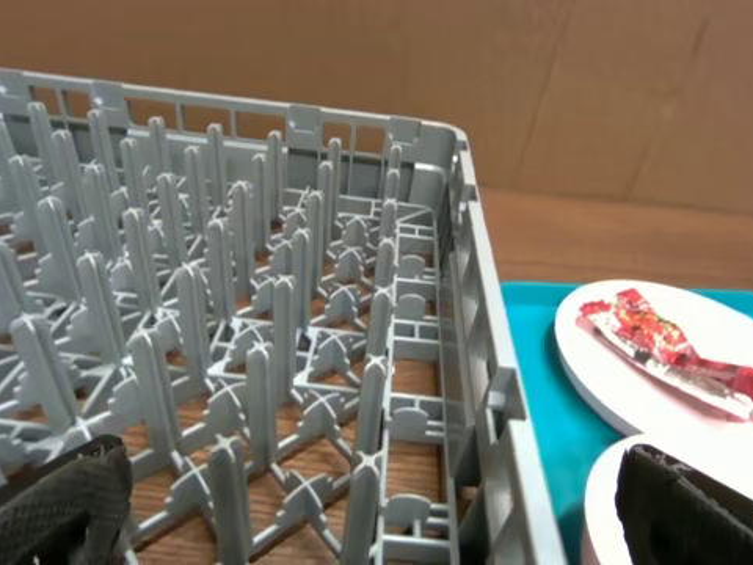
With columns numbered from the right edge, is the column shift that would bring the grey dish rack at (94, 218) to the centre negative or positive? Return JSON.
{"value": "negative"}
If the goal is to get the grey dish rack at (94, 218) farther from the photo's vertical midline, should I tap its left or right side? Return JSON.
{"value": "right"}
If the plate at (645, 408) were pushed a little toward the right edge of the frame, would it get farther from the centre? Return JSON.
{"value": "yes"}
